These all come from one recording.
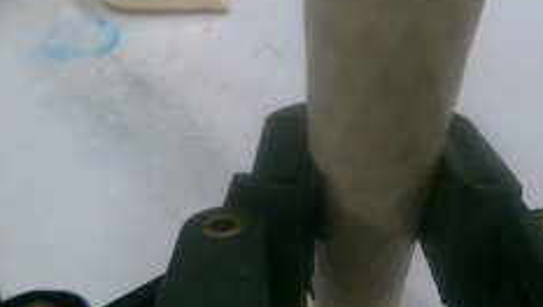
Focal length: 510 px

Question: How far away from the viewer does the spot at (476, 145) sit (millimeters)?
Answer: 85

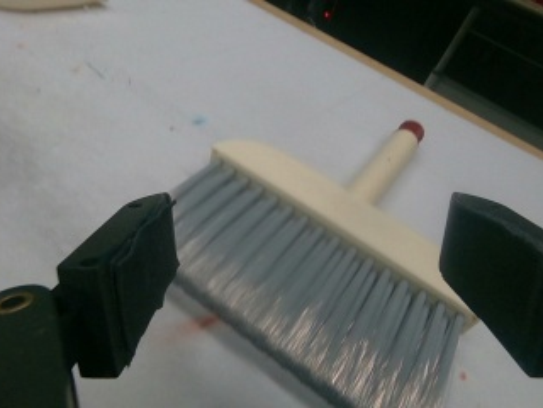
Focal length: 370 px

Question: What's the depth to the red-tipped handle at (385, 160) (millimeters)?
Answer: 246

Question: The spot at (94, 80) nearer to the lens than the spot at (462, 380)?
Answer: No

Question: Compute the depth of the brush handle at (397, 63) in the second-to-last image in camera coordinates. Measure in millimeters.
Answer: 67

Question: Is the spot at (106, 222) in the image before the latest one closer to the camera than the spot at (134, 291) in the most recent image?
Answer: No

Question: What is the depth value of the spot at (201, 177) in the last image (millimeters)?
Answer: 192

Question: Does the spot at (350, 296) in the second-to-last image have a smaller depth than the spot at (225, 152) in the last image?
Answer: Yes

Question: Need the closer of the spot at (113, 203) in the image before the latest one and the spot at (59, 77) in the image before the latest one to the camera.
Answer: spot at (113, 203) in the image before the latest one

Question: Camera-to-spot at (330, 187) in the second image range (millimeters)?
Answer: 204

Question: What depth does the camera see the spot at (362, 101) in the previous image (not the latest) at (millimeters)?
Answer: 72

